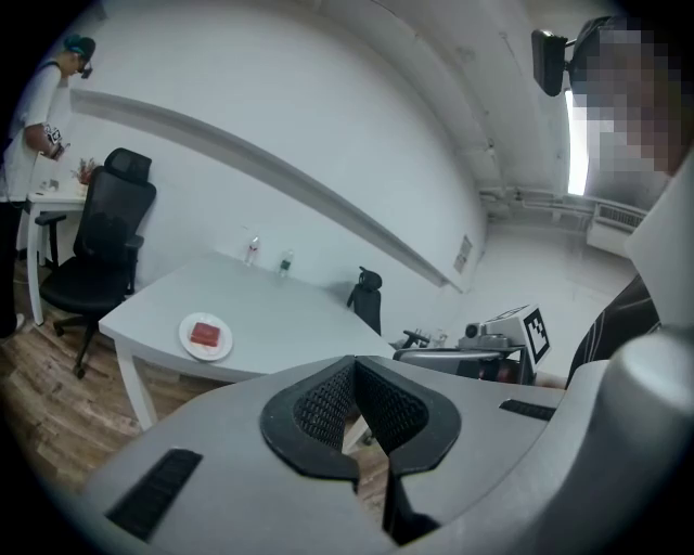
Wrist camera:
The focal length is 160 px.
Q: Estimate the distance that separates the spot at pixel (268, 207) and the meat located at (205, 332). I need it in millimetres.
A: 1018 millimetres.
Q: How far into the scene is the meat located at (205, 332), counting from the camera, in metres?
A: 0.298 metres.
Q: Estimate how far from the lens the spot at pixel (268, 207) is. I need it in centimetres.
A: 105.8 centimetres.
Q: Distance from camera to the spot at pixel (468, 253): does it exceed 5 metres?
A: No.
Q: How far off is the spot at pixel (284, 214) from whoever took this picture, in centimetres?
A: 112.8 centimetres.
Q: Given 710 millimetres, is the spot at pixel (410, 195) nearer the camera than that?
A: No.
